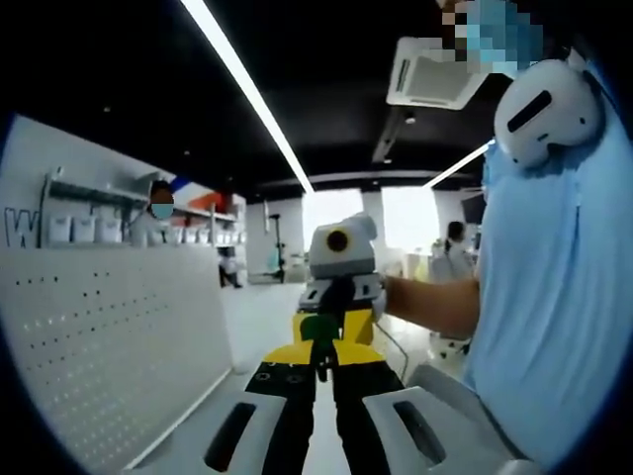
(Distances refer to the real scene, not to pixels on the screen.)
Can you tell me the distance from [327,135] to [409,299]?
3303 millimetres

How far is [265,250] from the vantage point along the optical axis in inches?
190.68

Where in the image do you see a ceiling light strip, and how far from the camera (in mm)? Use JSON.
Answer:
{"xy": [247, 94], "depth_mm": 1539}

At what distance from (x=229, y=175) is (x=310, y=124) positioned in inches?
79.59

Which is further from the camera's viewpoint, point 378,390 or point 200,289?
point 200,289

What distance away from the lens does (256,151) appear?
10.676 ft

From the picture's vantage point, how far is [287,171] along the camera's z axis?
442.3 cm

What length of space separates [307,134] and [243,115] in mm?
1121

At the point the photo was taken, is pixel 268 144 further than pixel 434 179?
No

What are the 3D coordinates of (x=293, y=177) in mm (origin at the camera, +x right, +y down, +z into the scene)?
(-612, -1491, 4704)

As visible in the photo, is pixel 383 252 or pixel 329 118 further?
pixel 383 252

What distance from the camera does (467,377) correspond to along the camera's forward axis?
7.10 inches

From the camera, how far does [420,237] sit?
4759mm

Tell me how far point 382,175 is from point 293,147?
2157mm

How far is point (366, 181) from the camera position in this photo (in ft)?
16.904

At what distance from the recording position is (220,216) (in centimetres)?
378.8

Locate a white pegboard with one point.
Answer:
(109, 346)

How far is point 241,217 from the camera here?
4.765 m

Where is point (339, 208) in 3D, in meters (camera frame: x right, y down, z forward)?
(0.503, -0.835, 5.184)
